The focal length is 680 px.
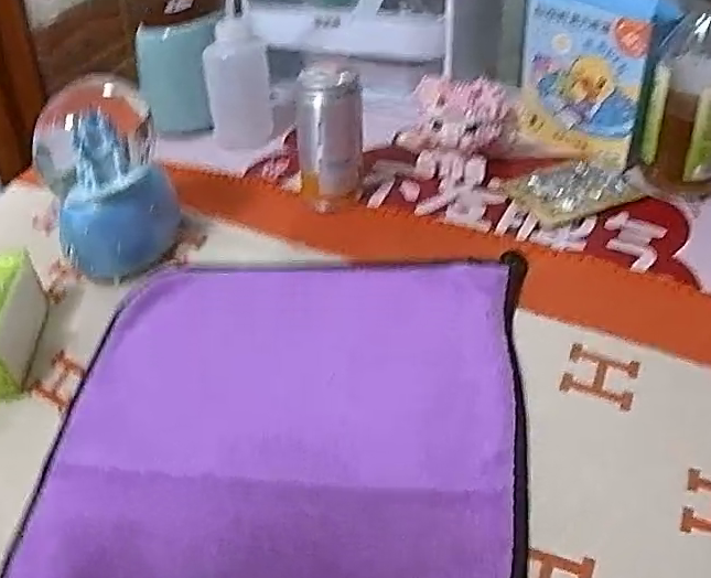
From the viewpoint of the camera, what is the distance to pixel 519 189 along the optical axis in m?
0.553

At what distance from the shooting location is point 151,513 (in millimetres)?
347

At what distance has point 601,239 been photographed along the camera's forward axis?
502mm

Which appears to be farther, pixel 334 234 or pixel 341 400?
pixel 334 234

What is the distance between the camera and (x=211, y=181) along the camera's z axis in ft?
2.023

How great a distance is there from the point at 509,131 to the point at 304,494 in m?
0.373

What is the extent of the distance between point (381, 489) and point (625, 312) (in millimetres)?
214

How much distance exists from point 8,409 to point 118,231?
0.150 metres

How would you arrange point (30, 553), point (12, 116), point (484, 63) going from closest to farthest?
1. point (30, 553)
2. point (484, 63)
3. point (12, 116)

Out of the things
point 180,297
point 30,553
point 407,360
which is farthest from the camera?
point 180,297

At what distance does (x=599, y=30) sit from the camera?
20.60 inches

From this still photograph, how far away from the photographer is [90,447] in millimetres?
387

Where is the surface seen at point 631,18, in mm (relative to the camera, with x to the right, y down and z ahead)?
(211, -234, 496)

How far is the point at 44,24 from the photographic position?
1204mm

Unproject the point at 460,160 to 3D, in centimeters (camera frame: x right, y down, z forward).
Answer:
(8.7, -11.3, 57.7)

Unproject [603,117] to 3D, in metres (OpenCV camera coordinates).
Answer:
(0.213, -0.160, 0.564)

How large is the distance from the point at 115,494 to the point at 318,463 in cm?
12.2

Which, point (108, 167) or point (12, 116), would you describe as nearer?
point (108, 167)

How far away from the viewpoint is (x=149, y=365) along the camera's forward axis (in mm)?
434

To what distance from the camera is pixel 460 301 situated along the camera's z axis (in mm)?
443

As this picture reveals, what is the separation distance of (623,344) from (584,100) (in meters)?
0.264

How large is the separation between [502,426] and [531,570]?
88mm

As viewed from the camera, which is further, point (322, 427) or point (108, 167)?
point (108, 167)
